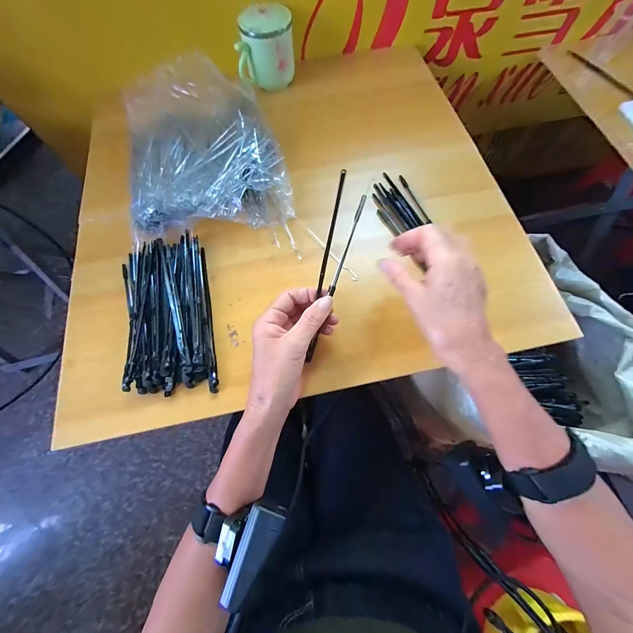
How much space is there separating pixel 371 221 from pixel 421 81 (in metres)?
0.306

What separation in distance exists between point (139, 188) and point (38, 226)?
1.586 ft

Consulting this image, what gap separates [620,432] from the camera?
396 mm

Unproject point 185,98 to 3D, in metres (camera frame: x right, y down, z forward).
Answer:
(-0.193, -0.321, 0.399)

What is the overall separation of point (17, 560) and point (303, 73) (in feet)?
4.184

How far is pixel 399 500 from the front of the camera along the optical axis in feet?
1.204

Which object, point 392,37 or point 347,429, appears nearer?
point 347,429

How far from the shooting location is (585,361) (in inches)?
17.86

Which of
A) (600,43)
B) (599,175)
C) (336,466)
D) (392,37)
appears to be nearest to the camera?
(336,466)

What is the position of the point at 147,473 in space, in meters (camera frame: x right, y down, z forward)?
(-0.454, 0.421, 0.728)

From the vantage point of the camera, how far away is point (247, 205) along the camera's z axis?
361 millimetres

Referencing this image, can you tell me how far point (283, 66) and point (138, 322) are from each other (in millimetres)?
456

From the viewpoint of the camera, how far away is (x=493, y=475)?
23.3 cm

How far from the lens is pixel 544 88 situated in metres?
0.630

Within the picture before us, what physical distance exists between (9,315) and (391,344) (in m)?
1.204

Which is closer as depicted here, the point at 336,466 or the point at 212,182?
the point at 212,182

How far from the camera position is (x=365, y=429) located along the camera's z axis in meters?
0.426

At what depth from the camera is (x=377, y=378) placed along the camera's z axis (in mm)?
306

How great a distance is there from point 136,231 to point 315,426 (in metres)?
0.379

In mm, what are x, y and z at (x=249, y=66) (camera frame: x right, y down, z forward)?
(-109, -406, 440)

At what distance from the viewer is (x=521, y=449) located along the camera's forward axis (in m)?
0.216

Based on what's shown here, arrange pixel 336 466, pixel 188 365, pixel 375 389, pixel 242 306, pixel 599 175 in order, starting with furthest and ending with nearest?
1. pixel 599 175
2. pixel 375 389
3. pixel 336 466
4. pixel 242 306
5. pixel 188 365

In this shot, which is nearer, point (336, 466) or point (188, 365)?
point (188, 365)
